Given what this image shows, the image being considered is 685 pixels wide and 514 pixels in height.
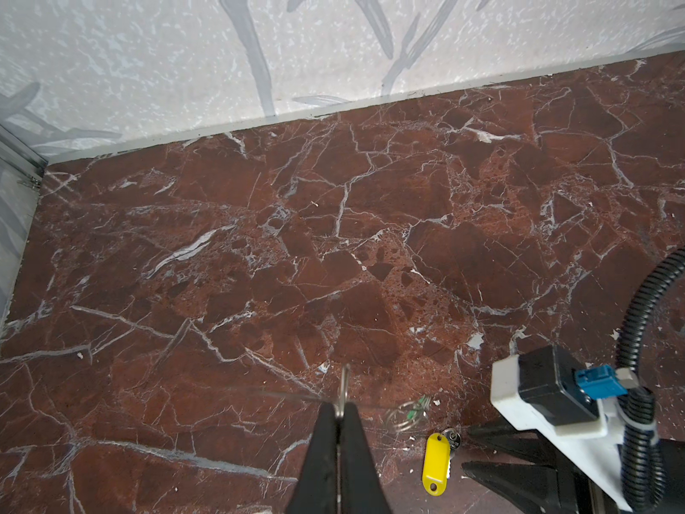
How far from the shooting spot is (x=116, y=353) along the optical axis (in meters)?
0.329

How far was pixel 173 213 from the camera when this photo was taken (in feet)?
1.319

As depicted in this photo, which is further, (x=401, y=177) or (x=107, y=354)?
(x=401, y=177)

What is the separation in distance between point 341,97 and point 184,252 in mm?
347

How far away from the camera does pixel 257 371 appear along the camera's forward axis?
31.9cm

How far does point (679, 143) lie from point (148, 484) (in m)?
0.799

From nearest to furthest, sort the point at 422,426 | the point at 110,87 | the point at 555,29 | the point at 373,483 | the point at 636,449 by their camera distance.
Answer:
the point at 373,483 → the point at 636,449 → the point at 422,426 → the point at 110,87 → the point at 555,29

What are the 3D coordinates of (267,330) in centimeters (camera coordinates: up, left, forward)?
(-8.0, 8.7, 33.6)

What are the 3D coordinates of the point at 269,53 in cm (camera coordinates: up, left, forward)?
(27.6, 10.6, 41.6)

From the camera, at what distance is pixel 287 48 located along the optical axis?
1.363 feet

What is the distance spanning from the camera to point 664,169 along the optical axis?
1.361ft

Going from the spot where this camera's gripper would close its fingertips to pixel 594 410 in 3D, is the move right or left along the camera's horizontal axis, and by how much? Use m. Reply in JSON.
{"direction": "right", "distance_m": 0.138}

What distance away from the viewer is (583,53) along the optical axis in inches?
20.78

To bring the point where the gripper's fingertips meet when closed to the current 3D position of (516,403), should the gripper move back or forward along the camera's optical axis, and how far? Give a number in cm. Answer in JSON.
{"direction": "forward", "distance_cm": 8.0}

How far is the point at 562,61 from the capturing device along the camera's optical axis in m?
0.508

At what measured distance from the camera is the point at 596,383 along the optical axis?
155 mm

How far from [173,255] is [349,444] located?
1.247ft

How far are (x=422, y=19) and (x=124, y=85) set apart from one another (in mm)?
441

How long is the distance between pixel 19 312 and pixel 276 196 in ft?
1.120

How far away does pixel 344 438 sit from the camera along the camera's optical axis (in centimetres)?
7.6

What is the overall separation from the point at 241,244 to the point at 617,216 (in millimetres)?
502

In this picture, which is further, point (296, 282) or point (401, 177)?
point (401, 177)

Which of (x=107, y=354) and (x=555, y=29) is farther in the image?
(x=555, y=29)

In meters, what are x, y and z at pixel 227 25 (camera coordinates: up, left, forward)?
(0.285, 0.152, 0.377)

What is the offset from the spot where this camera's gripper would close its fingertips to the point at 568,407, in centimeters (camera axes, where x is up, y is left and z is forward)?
(-2.6, -12.5, 6.4)

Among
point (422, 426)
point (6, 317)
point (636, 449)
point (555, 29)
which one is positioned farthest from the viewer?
point (555, 29)

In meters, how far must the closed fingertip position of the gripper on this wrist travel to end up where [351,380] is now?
0.232
